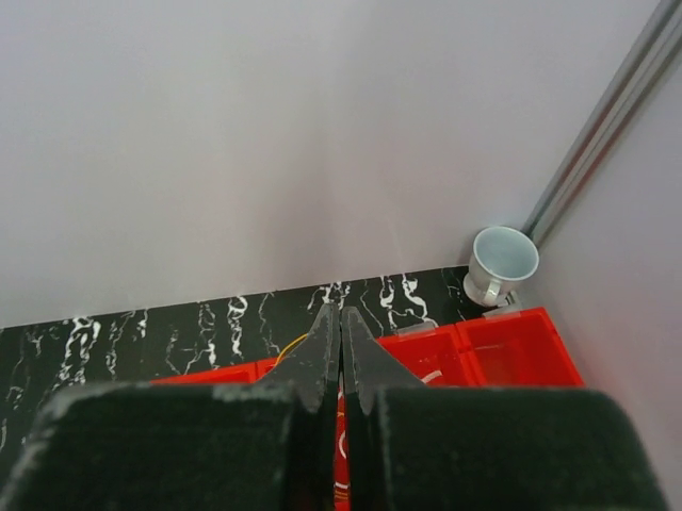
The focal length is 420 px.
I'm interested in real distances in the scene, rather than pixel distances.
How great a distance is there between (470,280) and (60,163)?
517 millimetres

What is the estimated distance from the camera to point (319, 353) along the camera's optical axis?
0.099m

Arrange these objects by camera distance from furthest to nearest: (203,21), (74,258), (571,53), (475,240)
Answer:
(475,240) → (74,258) → (571,53) → (203,21)

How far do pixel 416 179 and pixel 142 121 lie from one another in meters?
0.279

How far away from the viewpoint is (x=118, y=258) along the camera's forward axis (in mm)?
494

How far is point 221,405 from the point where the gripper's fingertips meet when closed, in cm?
11.3

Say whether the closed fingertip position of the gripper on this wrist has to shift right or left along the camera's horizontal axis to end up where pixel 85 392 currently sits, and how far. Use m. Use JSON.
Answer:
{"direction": "left", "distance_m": 0.019}

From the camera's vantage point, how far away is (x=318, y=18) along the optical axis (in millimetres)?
301

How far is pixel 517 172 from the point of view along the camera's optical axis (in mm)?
488

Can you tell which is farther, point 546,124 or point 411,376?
point 546,124

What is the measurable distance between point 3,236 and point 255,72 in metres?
0.328

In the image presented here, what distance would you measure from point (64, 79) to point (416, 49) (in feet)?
0.883

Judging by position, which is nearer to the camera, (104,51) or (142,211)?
(104,51)

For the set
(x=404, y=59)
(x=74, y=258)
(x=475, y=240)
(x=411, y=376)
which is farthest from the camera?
(x=475, y=240)

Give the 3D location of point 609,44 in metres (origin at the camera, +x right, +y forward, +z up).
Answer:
(0.231, 0.361, 0.189)

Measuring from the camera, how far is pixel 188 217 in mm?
455

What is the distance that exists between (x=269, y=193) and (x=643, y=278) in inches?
15.76

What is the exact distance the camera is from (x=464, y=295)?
62.3 cm

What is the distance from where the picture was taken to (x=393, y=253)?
1.949ft

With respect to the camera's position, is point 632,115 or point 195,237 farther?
point 195,237

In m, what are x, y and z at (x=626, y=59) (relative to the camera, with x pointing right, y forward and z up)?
(0.255, 0.375, 0.183)

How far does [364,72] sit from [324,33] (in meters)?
0.049

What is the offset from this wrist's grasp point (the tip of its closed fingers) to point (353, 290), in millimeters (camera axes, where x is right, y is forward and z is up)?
(14, 474, -25)

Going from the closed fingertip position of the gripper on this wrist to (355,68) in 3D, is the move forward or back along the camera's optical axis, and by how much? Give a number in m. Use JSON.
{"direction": "forward", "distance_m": 0.191}

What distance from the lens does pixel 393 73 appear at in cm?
35.0

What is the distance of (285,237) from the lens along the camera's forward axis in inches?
20.40

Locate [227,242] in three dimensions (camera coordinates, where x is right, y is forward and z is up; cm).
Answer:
(-14.2, 50.4, 2.2)
